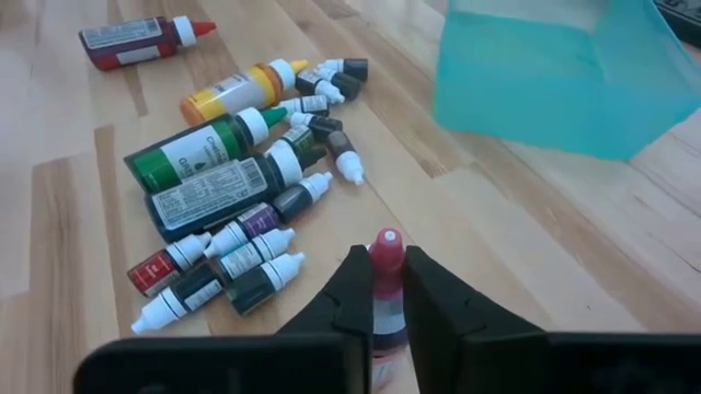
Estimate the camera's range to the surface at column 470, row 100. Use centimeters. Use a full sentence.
From the lens, the surface at column 470, row 100 is about 27.8 centimetres away.
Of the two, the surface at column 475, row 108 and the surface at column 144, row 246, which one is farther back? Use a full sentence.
Between the surface at column 475, row 108 and the surface at column 144, row 246, the more distant from the lens is the surface at column 475, row 108.
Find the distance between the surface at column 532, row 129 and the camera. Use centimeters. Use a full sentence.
Measured from the camera, the surface at column 532, row 129 is 28.7 centimetres away.
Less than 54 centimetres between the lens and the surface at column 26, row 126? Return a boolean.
True
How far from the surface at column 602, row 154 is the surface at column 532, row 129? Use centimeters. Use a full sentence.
The 3D distance between the surface at column 532, row 129 and the surface at column 602, row 154 comes to 6.2 centimetres.
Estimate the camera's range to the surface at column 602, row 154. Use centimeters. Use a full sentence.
The surface at column 602, row 154 is at a depth of 28.8 centimetres.
